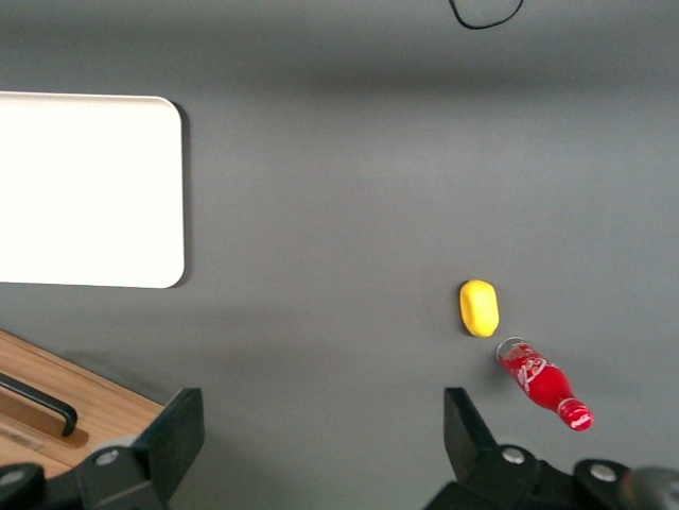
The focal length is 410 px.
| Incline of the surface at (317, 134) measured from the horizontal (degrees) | 0° |
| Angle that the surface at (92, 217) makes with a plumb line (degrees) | 90° |
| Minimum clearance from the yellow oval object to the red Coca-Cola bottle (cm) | 3.8 centimetres |
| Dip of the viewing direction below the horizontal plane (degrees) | 82° |
